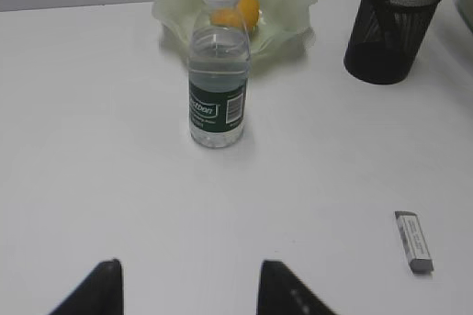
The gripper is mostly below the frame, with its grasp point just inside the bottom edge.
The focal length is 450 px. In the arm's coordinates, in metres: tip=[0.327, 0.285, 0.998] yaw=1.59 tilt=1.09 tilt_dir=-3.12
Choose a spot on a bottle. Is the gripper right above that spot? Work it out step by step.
Bottle: pixel (219, 45)
Where the gripper would land: below the image
Offset right in the image ≈ 0.028 m
Offset up in the image ≈ 0.297 m
Image right, in the arm's axes = (cos(yaw), sin(yaw)) = (cos(1.59), sin(1.59)) = (-0.019, 1.000)
Image up, in the arm's axes = (-sin(yaw), cos(yaw)) = (-1.000, -0.019)
Move = offset right * image right + offset up * image up = 0.028 * (-0.019, 1.000) + 0.297 * (-1.000, -0.019) = (-0.298, 0.022) m
Goal = tip + move = (0.327, 0.285) + (-0.298, 0.022) = (0.029, 0.307) m
Length of the move = sqrt((-0.298)^2 + 0.022^2) = 0.299 m
Lined up (within 0.02 m)? 0.299 >= 0.02, so no
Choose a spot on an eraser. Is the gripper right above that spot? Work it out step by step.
Eraser: pixel (409, 224)
Where the gripper would land: below the image
Offset right in the image ≈ 0.198 m
Offset up in the image ≈ 0.182 m
Image right, in the arm's axes = (cos(yaw), sin(yaw)) = (cos(1.59), sin(1.59)) = (-0.019, 1.000)
Image up, in the arm's axes = (-sin(yaw), cos(yaw)) = (-1.000, -0.019)
Move = offset right * image right + offset up * image up = 0.198 * (-0.019, 1.000) + 0.182 * (-1.000, -0.019) = (-0.186, 0.195) m
Goal = tip + move = (0.327, 0.285) + (-0.186, 0.195) = (0.141, 0.480) m
Length of the move = sqrt((-0.186)^2 + 0.195^2) = 0.269 m
Lined up (within 0.02 m)? 0.269 >= 0.02, so no
